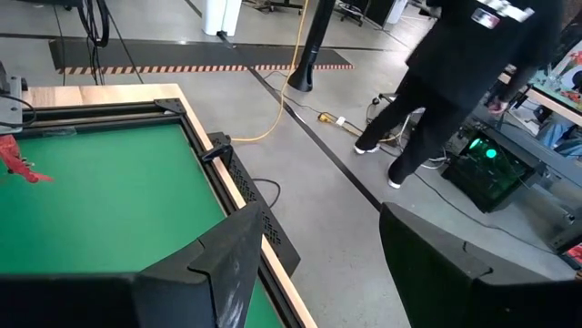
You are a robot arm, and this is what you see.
- I wonder if point [184, 151] is further away from the camera than point [497, 195]. (Y/N)
- N
- what is distance of point [352, 280] to the camera
- About 5.4 ft
- Depth to point [271, 138], please.
- About 7.9 ft
- Which object lies further away from the lens, point [346, 207] or point [135, 246]?
- Point [346, 207]
- Need depth of point [332, 71] from the camera.
- About 12.7 ft
- How far would I have to move to get from point [497, 195] to point [184, 151] in a straight line?
- About 8.8 ft
